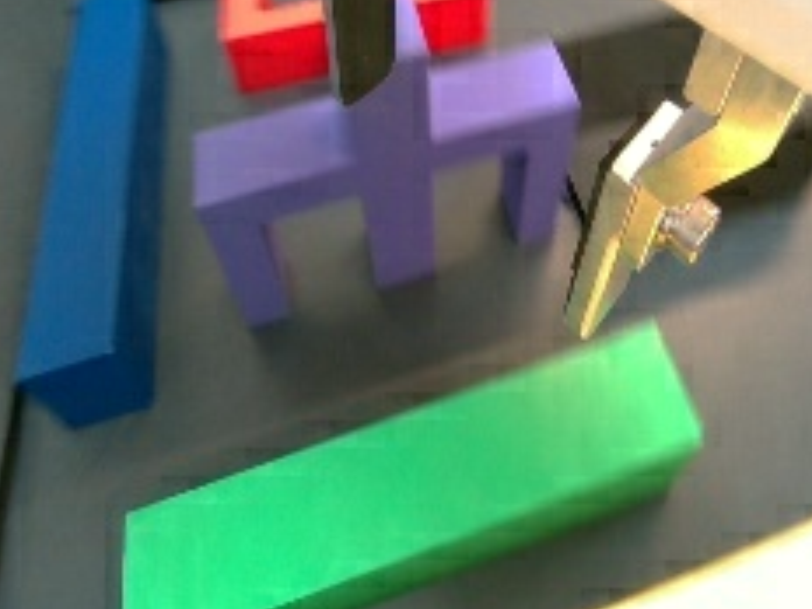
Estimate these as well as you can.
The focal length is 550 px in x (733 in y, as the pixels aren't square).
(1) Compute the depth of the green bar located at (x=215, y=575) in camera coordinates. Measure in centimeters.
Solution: I'd say 17.7 cm.
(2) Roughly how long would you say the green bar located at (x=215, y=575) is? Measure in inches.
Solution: Around 7.8 in, longest side.
